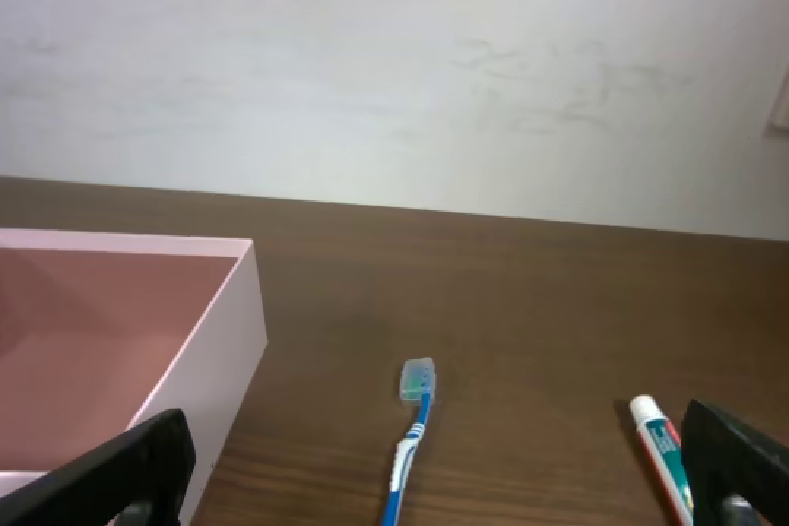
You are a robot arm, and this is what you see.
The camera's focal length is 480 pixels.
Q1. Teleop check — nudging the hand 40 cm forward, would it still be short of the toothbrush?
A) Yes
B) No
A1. B

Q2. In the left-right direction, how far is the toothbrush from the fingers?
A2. Left: 0.2 cm

